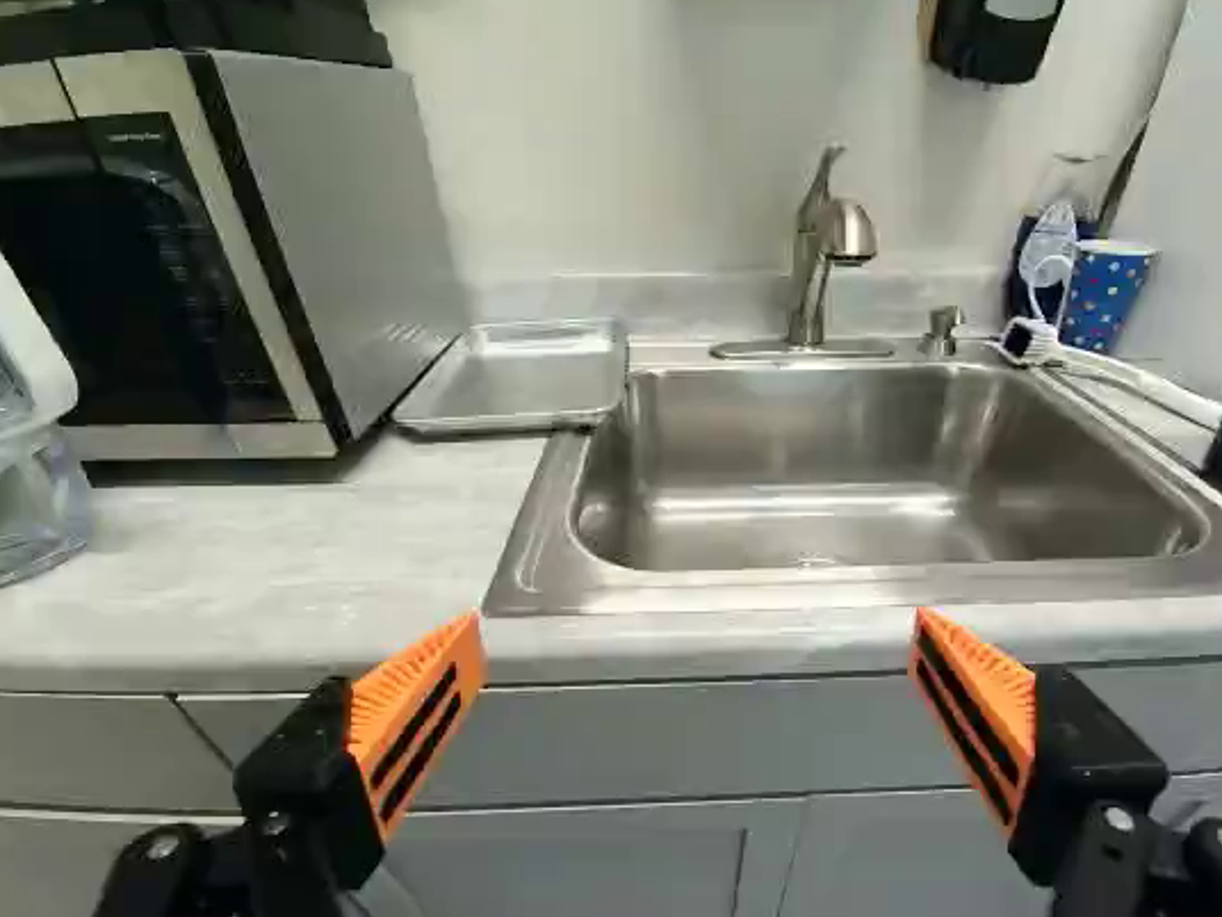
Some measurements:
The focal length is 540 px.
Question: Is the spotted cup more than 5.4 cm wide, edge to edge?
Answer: Yes

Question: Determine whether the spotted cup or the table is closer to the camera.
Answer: The table

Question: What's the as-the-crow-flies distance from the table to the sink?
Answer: 74.7 cm

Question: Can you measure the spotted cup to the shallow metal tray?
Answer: 73.9 cm

